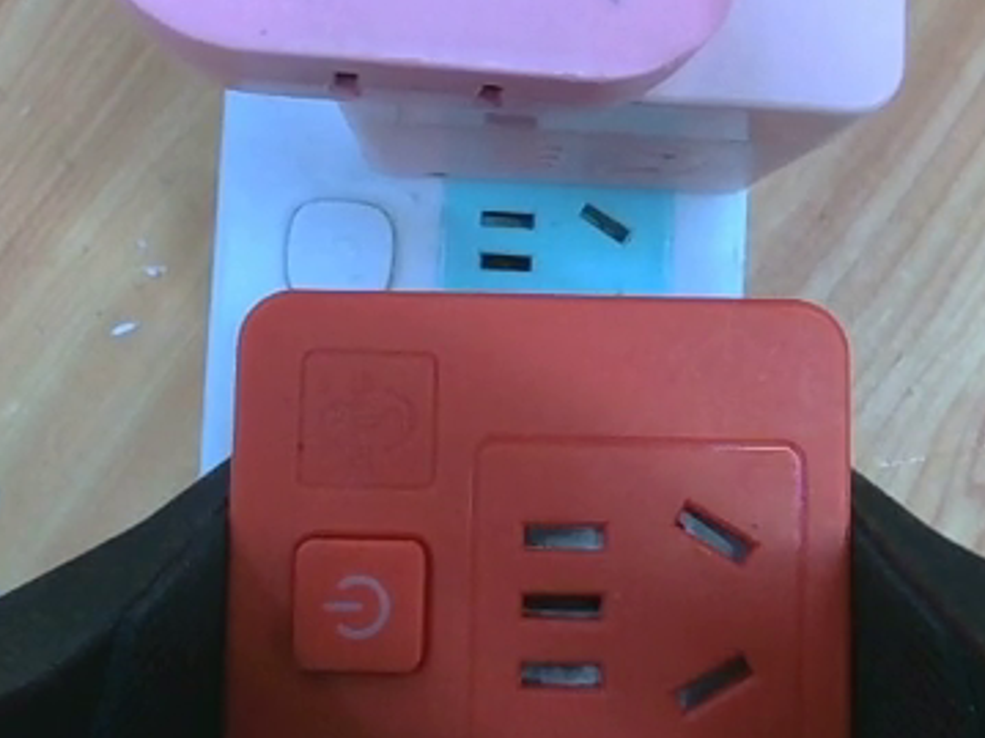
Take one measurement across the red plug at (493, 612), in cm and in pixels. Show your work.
Real span ~ 5.7 cm
Edge pixels: (229, 606), (846, 620)
Apparent span = sqrt((846 - 229)**2 + (620 - 606)**2) = 617 px
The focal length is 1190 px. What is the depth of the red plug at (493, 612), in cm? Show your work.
Depth = focal length * real span / apparent span = 1190 * 5.7 / 617 = 11.0 cm
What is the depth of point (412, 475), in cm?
10.9
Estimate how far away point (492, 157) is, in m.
0.152
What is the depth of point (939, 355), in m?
0.209
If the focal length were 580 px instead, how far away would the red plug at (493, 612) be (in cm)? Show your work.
Depth = focal length * real span / apparent span = 580 * 5.7 / 617 = 5.4 cm
